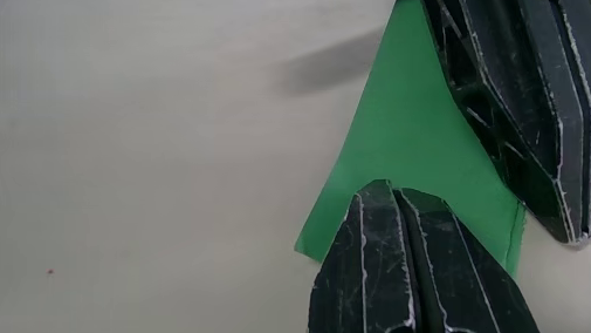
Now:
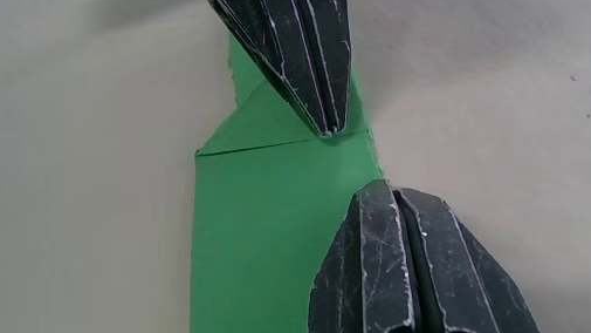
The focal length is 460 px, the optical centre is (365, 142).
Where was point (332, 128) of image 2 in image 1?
moved
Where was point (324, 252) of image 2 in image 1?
on the gripper
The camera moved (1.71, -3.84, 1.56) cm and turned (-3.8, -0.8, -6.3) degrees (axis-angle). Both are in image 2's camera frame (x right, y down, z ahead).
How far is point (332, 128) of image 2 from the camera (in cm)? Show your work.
Same point in image 1: it moved, so can't triangulate
Estimated depth ≈ 11.1 cm
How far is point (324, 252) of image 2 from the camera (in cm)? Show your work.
Same point in image 1: it moves with the camera, so can't triangulate
Estimated depth ≈ 9.9 cm
